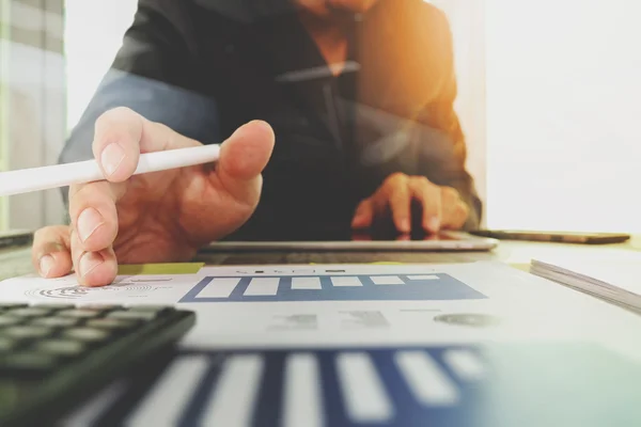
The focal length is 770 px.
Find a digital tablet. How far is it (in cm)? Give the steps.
Position in the image: (365, 242)
Edges: (203, 249), (496, 240)
Apparent size = sqrt((496 - 203)^2 + (249 - 240)^2) = 293 px
Real size: about 22.8 cm
Distance = focal length * real size / apparent size = 770 * 22.8 / 293 = 59.9 cm
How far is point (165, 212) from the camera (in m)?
0.55
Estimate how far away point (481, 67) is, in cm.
92.2
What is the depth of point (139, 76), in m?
0.80
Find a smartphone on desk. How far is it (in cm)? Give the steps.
Position in the image: (553, 236)
Edges: (472, 232), (628, 238)
Apparent size = sqrt((628 - 472)^2 + (238 - 232)^2) = 156 px
Real size: about 13.4 cm
Distance = focal length * real size / apparent size = 770 * 13.4 / 156 = 66.1 cm
